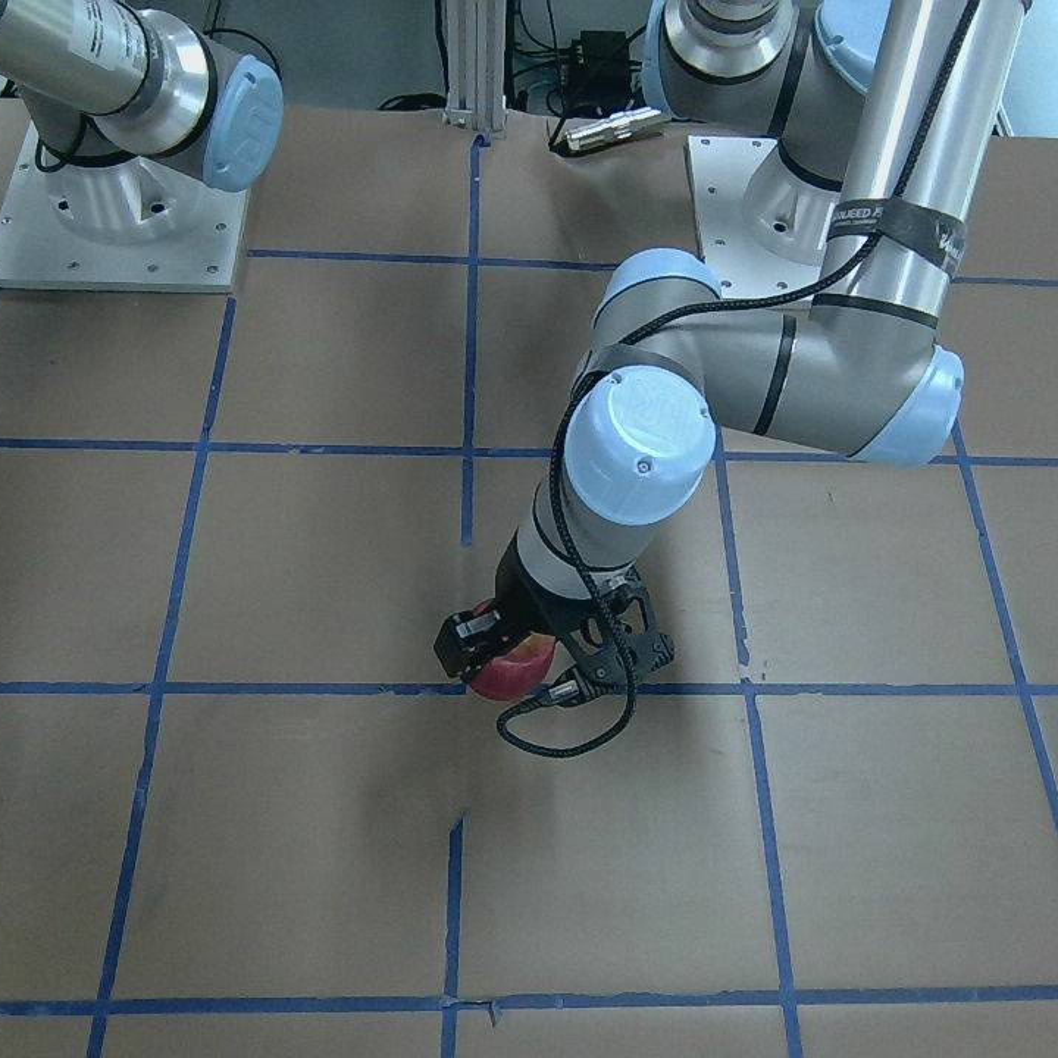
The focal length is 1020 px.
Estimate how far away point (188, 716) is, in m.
0.83
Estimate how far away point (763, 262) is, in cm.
109.4
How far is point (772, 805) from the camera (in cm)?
81.3
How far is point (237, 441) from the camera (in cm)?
96.6
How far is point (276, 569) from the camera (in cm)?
90.3
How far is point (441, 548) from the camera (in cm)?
91.6
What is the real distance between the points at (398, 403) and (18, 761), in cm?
45.2
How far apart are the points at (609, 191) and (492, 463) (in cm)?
38.4
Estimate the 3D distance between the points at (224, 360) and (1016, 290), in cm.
83.6
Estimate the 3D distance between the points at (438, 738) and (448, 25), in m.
0.77
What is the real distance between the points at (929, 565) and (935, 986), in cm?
36.2
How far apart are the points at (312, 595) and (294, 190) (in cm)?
51.0
